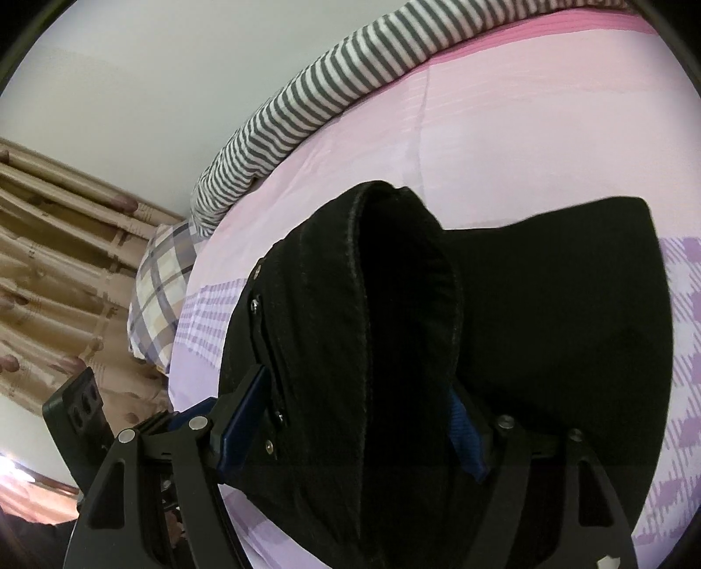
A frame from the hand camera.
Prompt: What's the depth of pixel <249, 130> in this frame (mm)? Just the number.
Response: 353

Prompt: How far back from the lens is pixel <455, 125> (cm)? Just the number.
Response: 16.6

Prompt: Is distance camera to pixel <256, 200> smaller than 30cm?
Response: No.

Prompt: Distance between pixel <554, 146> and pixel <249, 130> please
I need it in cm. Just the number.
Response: 41.4

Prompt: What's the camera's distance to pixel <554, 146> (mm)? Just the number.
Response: 105

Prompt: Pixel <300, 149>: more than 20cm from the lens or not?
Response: Yes.

